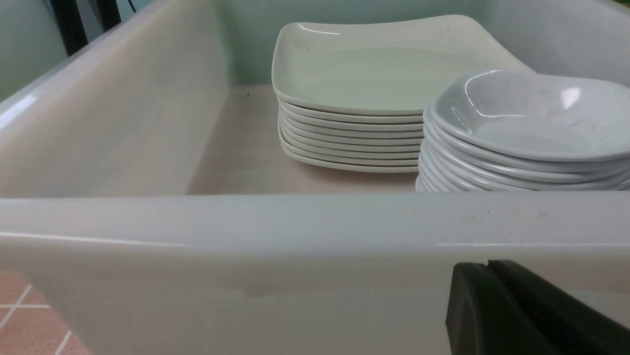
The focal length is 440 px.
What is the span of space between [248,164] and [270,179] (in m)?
0.037

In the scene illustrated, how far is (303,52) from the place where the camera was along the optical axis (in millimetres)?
516

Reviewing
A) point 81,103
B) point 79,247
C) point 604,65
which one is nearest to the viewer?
point 79,247

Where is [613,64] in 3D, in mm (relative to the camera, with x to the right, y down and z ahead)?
(225, -90, 338)

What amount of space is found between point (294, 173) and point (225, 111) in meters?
0.165

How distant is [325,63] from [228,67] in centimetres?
14.7

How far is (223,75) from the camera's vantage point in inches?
22.34

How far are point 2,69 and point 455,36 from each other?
35.68 inches

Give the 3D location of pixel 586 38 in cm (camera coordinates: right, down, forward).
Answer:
(22.5, -12.1, 37.3)

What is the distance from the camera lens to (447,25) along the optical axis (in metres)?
0.549

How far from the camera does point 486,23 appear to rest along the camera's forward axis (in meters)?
0.559

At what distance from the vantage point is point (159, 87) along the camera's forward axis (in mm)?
363

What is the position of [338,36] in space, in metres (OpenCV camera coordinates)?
(0.026, -0.179, 0.544)

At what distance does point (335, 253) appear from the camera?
119mm

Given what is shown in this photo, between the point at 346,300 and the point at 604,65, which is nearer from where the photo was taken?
the point at 346,300

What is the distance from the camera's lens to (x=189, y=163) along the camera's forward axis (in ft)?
1.405

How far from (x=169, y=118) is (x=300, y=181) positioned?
0.425ft

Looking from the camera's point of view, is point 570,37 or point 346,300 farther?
point 570,37

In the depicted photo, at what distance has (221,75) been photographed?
55.7 cm

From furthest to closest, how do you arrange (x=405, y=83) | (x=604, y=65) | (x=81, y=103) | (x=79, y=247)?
(x=405, y=83) → (x=604, y=65) → (x=81, y=103) → (x=79, y=247)

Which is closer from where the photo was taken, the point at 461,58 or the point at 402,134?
the point at 402,134

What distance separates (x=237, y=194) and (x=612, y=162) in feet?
0.947

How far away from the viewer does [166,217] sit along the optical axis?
13.4 cm
